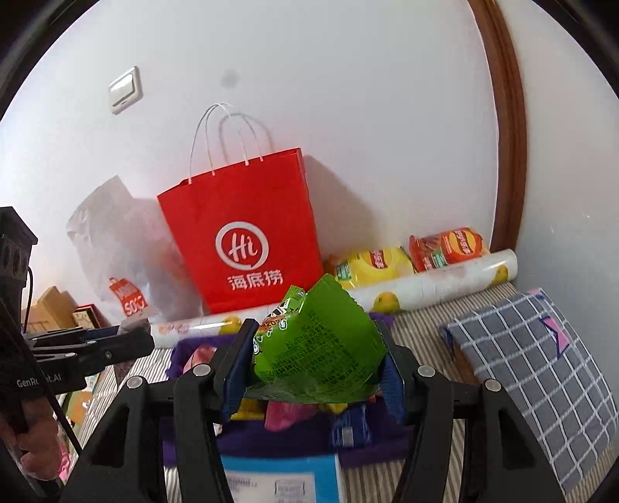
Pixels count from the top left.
Of the green snack packet seen at 321,348 and the red bag seen at 248,240, the more remote from the camera is the red bag.
Seen from the camera, the spot at pixel 298,341 lies at a depth of 8.4cm.
The distance between the lens and the spot at pixel 382,300 is 35.1cm.
Looking through the camera, the spot at pixel 402,325 is about 36.2cm away.
Between the spot at pixel 144,367 and the spot at pixel 345,422, the one more in the foreground is the spot at pixel 345,422.
Between the spot at pixel 306,278 and the spot at pixel 344,245, the lens is nearest to the spot at pixel 306,278.
